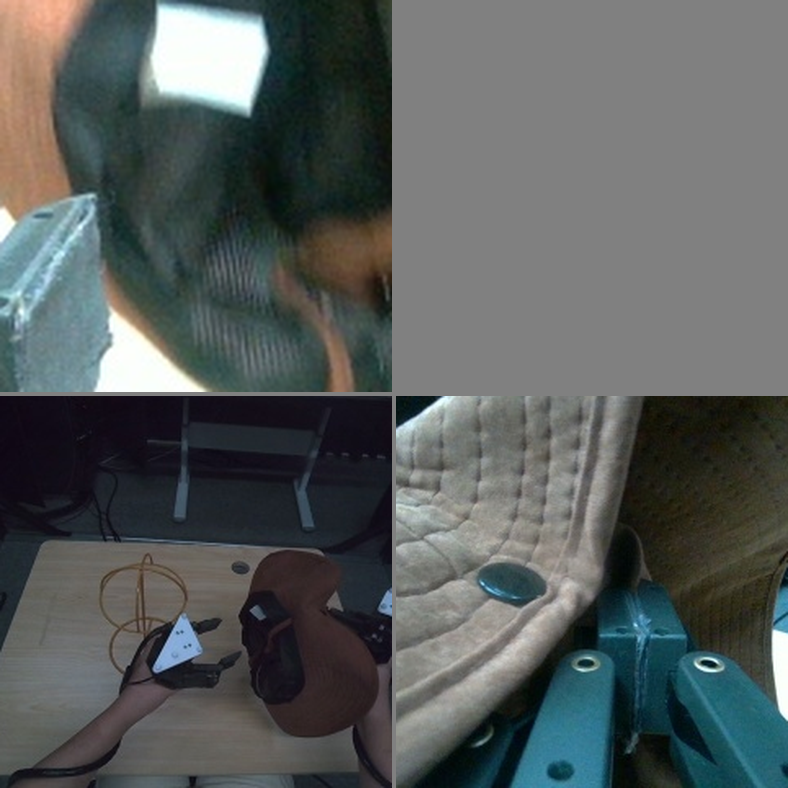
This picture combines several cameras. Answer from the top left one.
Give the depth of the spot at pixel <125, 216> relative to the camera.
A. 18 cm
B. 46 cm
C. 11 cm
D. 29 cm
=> A
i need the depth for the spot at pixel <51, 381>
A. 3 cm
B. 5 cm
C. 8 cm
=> C
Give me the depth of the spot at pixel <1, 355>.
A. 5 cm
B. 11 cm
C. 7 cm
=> C
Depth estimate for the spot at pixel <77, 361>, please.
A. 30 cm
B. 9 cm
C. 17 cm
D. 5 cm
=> B
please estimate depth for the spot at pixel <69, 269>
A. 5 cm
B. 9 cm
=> B
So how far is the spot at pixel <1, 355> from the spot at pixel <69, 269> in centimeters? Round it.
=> 2 cm
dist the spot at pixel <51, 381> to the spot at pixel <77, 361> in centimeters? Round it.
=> 1 cm
